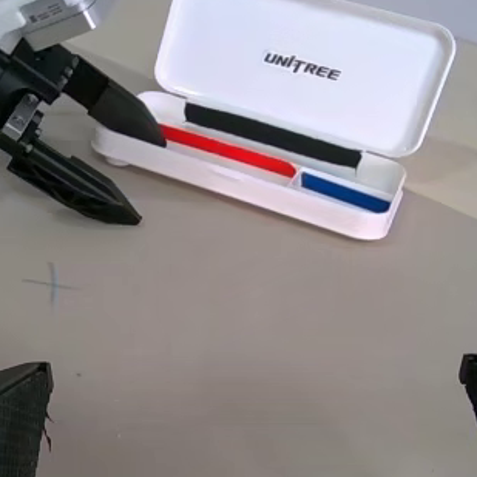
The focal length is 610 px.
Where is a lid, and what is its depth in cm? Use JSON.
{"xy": [300, 59], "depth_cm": 40.1}
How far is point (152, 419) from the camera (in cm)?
24.7
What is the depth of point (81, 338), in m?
0.277
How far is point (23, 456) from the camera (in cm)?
8.8
